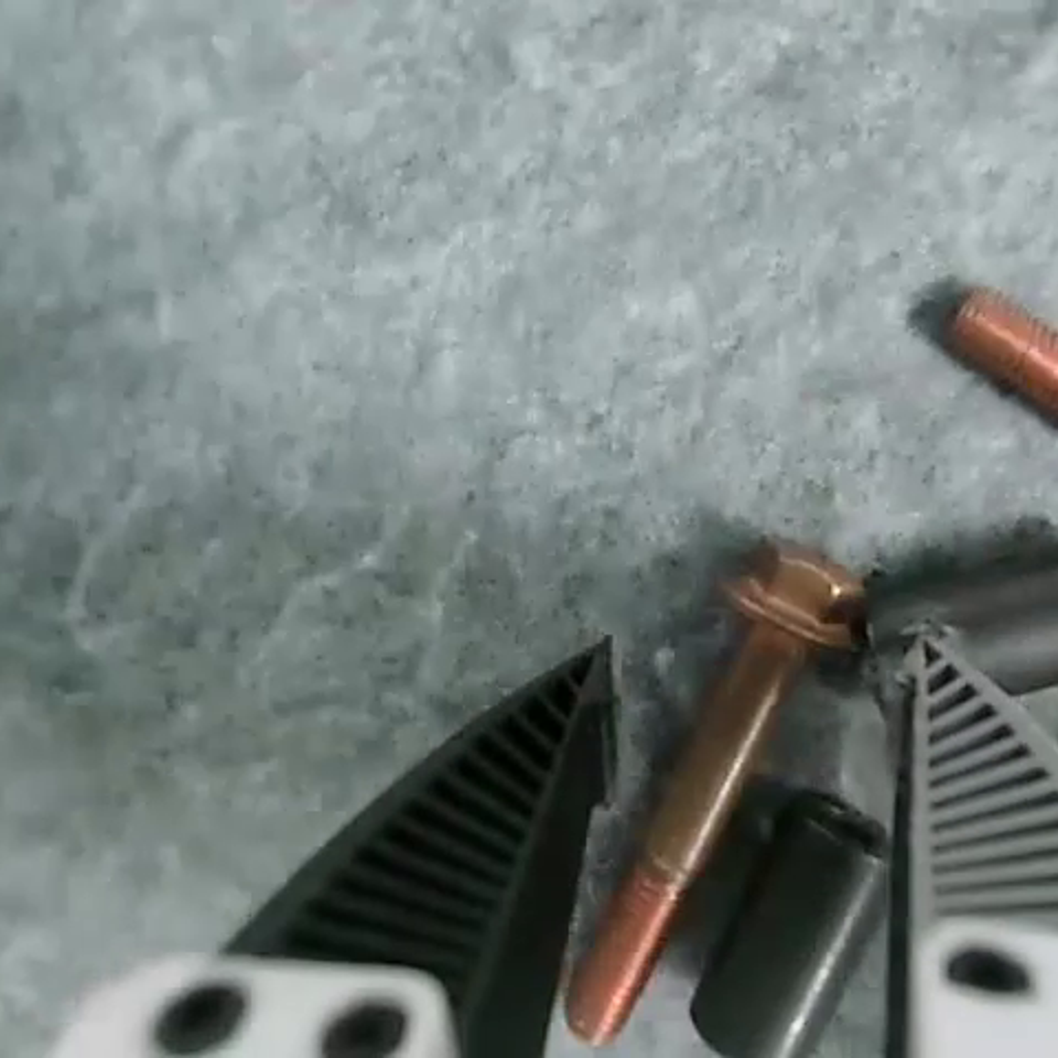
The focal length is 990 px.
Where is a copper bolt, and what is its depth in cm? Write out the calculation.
Pixel: (730, 739)
Endpoints: (568, 981), (821, 557)
Apparent size = √((821 - 568)² + (981 - 557)²) = 494 px
Physical size ≈ 6.3 cm
Distance = focal length × physical size / apparent size = 990 × 6.3 / 494 = 12.6 cm
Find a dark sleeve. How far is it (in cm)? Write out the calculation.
Pixel: (790, 929)
Endpoints: (738, 906), (858, 962)
Apparent size = √((858 - 738)² + (962 - 906)²) = 132 px
Physical size ≈ 1.5 cm
Distance = focal length × physical size / apparent size = 990 × 1.5 / 132 = 11.2 cm
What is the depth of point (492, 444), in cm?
11.8
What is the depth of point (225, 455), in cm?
11.9
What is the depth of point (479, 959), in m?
0.08
